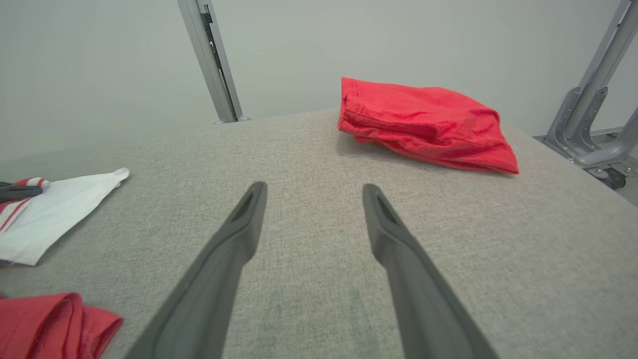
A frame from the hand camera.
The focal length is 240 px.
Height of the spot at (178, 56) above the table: 0.032 metres
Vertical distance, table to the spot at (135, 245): 0.000 metres
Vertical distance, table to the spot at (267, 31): 0.061 metres
